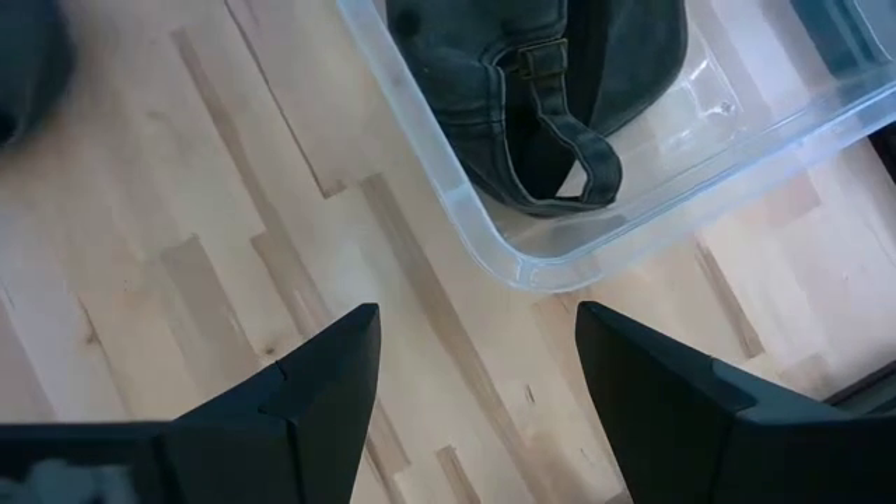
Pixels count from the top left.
Input: left/right distance from the fingertips to the dark grey hat at <539, 84>
In cm, please.
Output: 3.3 cm to the right, roughly.
Input: How far ahead of the fingertips, along the gripper's axis, is the dark grey hat at <539, 84>? In cm, please.
Output: 13.0 cm along the approach axis.
Input: how about the dark grey hat at <539, 84>, up or down from the gripper axis in the gripper cam?
Output: Direction: up.
